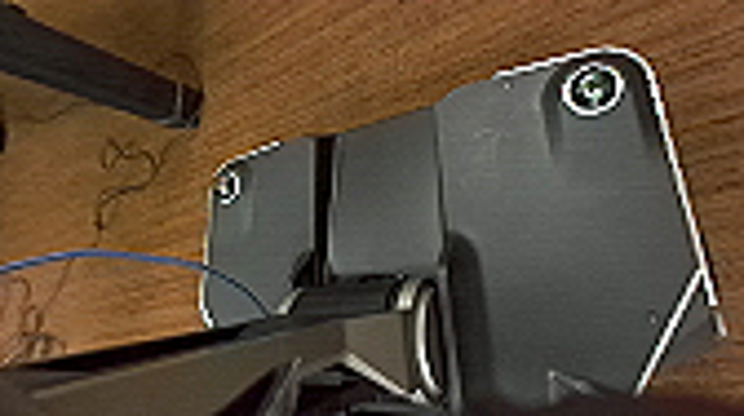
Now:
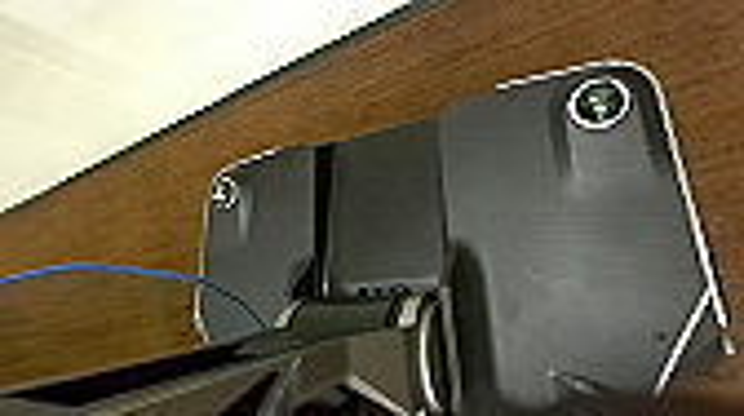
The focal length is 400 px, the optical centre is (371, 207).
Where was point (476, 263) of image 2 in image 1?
[471, 251]
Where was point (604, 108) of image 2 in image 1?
[598, 93]
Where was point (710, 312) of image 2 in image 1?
[701, 291]
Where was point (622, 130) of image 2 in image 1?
[614, 117]
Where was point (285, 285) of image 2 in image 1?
[287, 275]
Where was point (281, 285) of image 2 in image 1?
[283, 274]
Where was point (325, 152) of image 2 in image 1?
[326, 143]
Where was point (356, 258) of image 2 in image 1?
[357, 247]
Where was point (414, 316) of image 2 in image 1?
[410, 299]
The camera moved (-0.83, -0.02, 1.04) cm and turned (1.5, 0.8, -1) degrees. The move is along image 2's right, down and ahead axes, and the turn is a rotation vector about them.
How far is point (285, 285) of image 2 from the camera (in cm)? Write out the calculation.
In image 1: (287, 275)
Lens distortion: small
With the camera's turn undone = (287, 275) rotated by (-1.5, -0.8, 1) degrees = (279, 285)
Shift in x = 279 - 285 = -6 px, too small to triangulate
Depth by eye ≈ 56.1 cm
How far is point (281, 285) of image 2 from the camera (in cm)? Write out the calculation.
In image 1: (283, 274)
Lens distortion: small
With the camera's turn undone = (283, 274) rotated by (-1.5, -0.8, 1) degrees = (275, 283)
Shift in x = 275 - 281 = -6 px, too small to triangulate
Depth by eye ≈ 56.4 cm
